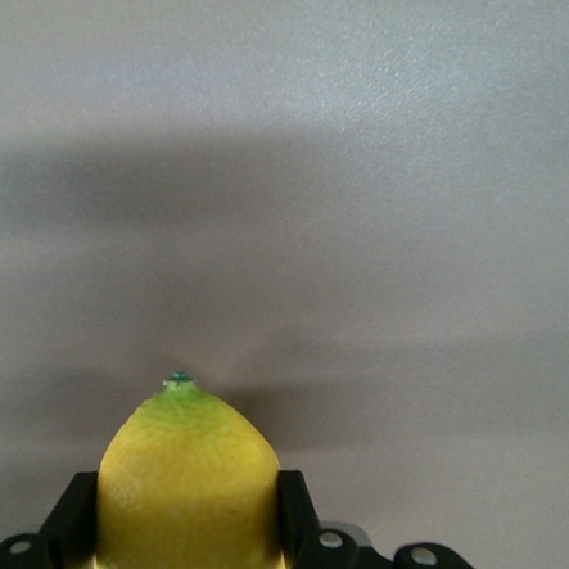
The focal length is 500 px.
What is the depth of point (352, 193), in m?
0.163
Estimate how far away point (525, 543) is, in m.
0.198
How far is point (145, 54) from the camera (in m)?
0.156
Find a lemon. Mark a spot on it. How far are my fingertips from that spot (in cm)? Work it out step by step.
Where the fingertips would meet: at (188, 491), depth ≈ 16.4 cm
Lemon: at (188, 546), depth ≈ 13.0 cm
Forward = object depth − fingertip depth = 13.0 − 16.4 = -3.4 cm
Right of the fingertips ≈ 0.2 cm
Down from the fingertips ≈ 0.2 cm
Straight-line distance = √(forward² + right² + down²) = √((-3.4)² + 0.2² + 0.2²) = 3.4 cm
